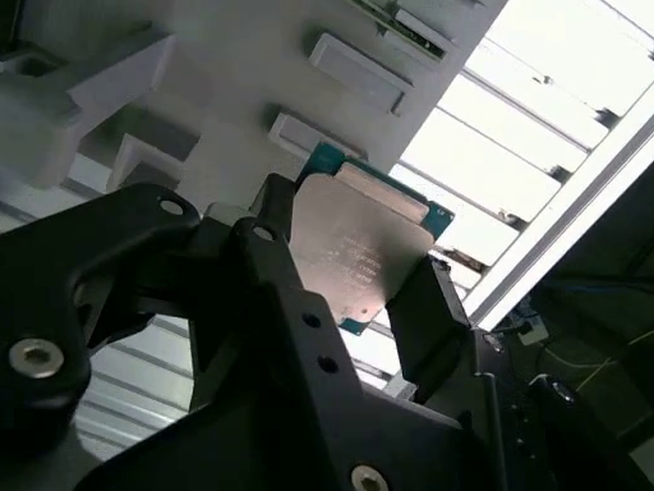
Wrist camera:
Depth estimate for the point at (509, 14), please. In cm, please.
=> The point at (509, 14) has a depth from the camera of 27.1 cm.
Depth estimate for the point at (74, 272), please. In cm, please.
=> The point at (74, 272) has a depth from the camera of 7.5 cm.
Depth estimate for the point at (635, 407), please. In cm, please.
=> The point at (635, 407) has a depth from the camera of 157.4 cm.
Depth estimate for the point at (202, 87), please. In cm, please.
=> The point at (202, 87) has a depth from the camera of 28.4 cm.
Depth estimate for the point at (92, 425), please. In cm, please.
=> The point at (92, 425) has a depth from the camera of 43.9 cm.
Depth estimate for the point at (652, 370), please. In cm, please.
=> The point at (652, 370) has a depth from the camera of 139.6 cm.
